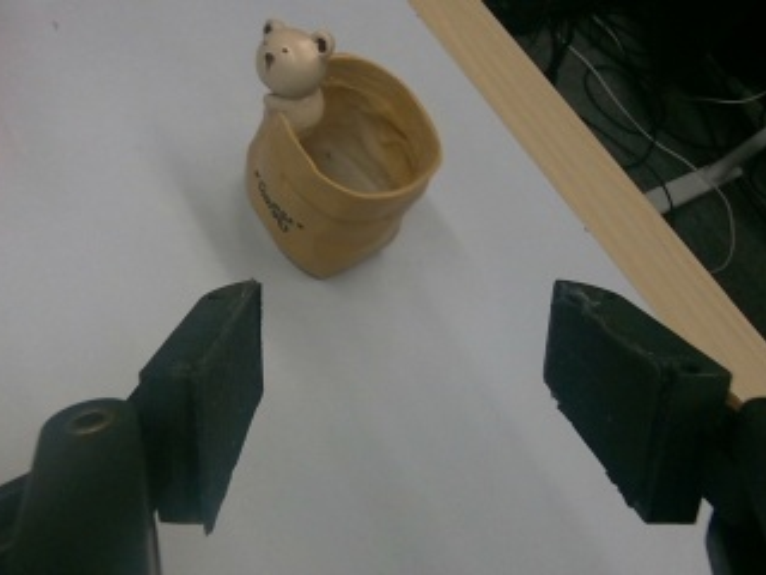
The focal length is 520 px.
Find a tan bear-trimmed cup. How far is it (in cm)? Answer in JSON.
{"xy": [305, 173], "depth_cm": 20.5}
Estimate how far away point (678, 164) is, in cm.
142.6
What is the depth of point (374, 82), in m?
0.234
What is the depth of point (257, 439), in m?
0.226
